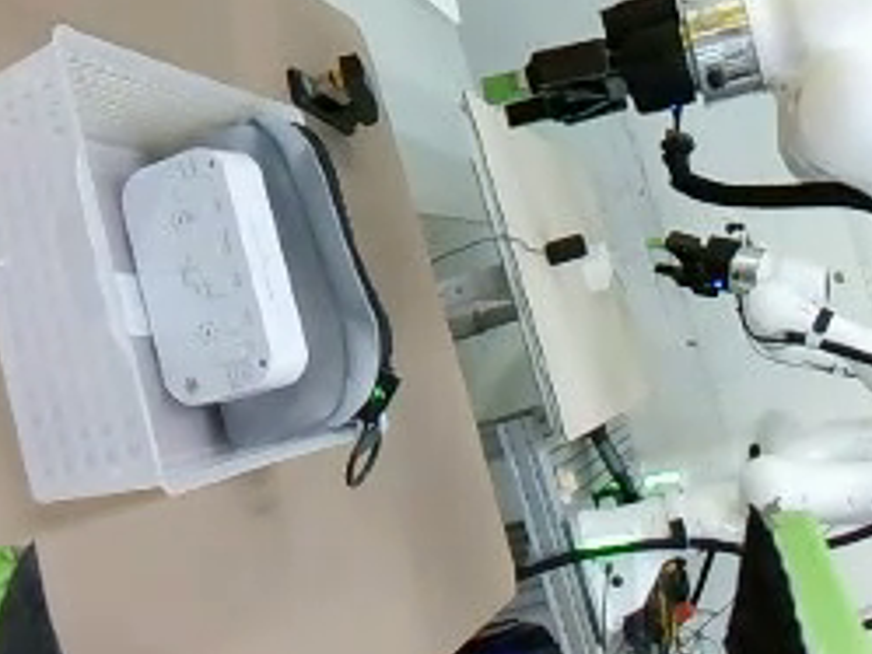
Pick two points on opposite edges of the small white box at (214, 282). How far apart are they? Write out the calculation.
True size: about 13.7 cm
Edge pixels: (181, 156), (244, 396)
Apparent size = sqrt((244 - 181)^2 + (396 - 156)^2) = 248 px
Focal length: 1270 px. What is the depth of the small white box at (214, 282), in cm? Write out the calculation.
Distance = focal length * true size / apparent size = 1270 * 13.7 / 248 = 70.2 cm
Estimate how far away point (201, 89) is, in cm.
69.1
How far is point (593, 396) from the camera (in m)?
2.198
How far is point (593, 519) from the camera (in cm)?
214.9
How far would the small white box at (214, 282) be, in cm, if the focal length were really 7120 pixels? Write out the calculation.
Distance = focal length * true size / apparent size = 7120 * 13.7 / 248 = 393.3 cm
